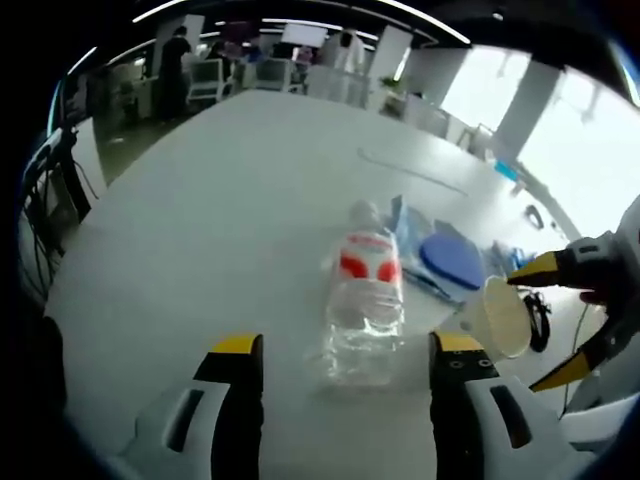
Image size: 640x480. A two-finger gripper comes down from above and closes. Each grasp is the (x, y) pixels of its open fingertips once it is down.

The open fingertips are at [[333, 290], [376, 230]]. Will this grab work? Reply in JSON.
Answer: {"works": false, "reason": "too_narrow"}

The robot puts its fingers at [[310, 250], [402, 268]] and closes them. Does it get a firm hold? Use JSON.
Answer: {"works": true}

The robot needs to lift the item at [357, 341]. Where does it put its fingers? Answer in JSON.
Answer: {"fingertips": [[313, 250], [404, 288]]}

